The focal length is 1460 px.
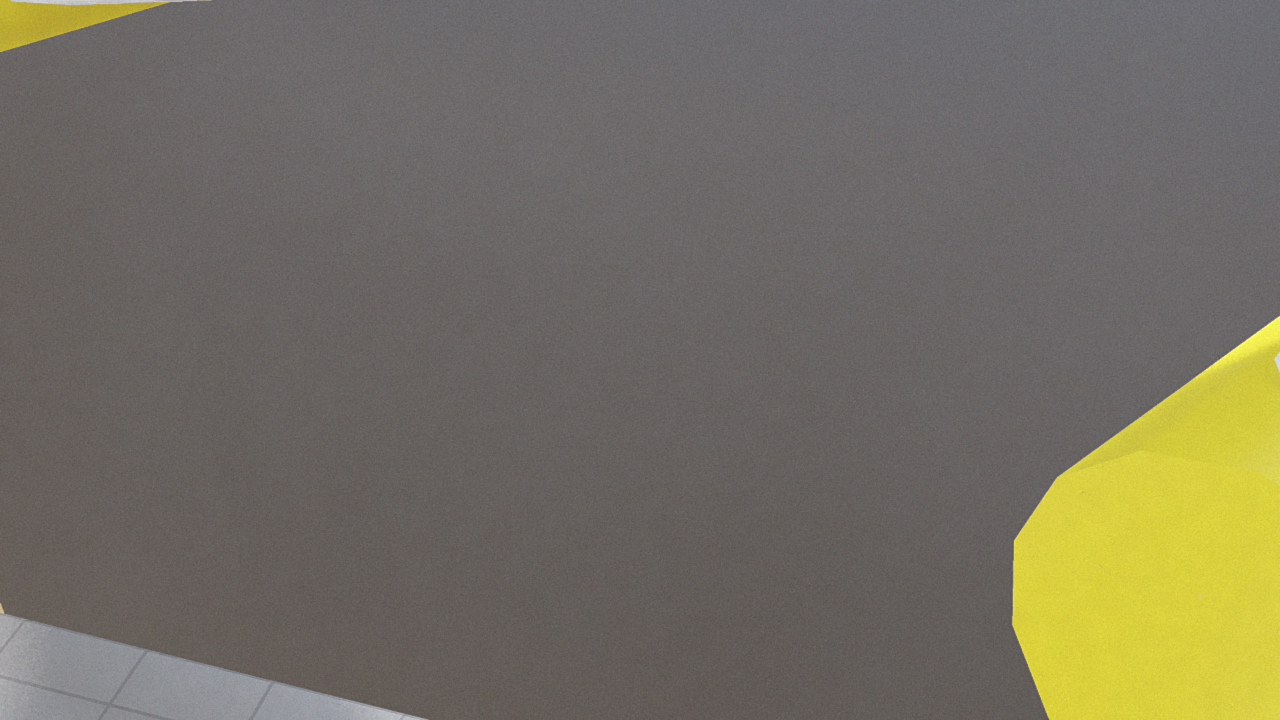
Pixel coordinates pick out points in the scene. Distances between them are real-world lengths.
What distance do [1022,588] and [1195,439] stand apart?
3.6 cm

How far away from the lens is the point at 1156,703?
181mm

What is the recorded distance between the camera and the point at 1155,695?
18.1 centimetres

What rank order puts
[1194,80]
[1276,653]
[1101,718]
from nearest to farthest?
[1276,653] < [1101,718] < [1194,80]

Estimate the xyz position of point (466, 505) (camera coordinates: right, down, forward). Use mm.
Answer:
(-83, 70, 697)

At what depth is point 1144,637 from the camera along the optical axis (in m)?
0.178

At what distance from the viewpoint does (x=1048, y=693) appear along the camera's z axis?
196mm

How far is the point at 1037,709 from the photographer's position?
0.677 metres

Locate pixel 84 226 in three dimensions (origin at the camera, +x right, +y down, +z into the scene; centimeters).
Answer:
(-24.8, -6.0, 65.0)

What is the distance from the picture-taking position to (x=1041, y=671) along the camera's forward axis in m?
0.195

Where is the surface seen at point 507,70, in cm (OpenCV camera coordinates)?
(-4.9, -10.8, 54.1)

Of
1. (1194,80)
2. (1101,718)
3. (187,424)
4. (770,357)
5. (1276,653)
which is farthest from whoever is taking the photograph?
(187,424)

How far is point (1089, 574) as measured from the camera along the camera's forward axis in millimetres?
181

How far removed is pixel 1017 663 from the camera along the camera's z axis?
0.662 m

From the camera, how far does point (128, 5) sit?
0.241 m

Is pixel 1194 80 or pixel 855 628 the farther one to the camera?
pixel 855 628

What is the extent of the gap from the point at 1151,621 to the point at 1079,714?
2.3 centimetres

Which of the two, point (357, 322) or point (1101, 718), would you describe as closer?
point (1101, 718)

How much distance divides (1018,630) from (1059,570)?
1.5 cm

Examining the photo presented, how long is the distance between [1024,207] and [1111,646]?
356mm

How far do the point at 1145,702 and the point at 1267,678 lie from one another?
0.065ft

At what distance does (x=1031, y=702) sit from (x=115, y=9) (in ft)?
1.822
